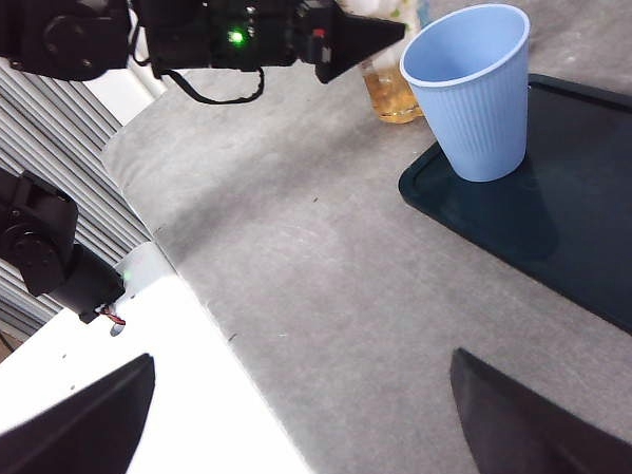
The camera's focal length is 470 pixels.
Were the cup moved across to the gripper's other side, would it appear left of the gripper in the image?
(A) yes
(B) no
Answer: A
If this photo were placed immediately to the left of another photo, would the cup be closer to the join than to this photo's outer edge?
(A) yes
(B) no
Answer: A
